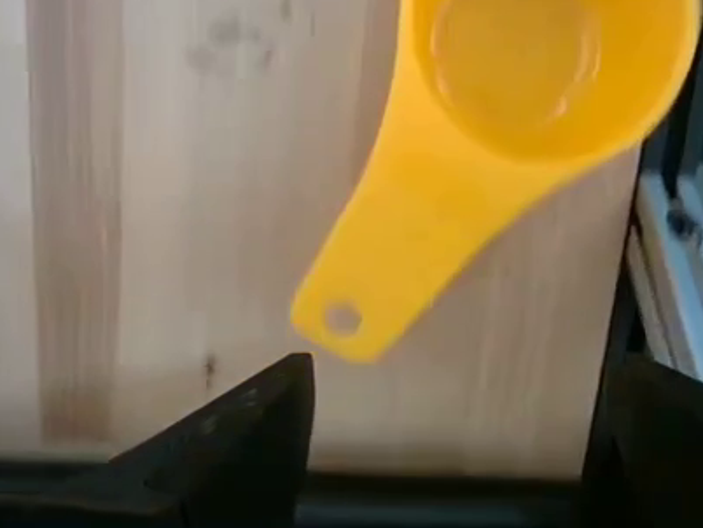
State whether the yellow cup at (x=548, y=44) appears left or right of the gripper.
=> right
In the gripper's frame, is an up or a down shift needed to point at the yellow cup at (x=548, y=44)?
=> up
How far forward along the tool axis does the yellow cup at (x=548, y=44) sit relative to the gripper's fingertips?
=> about 0.076 m
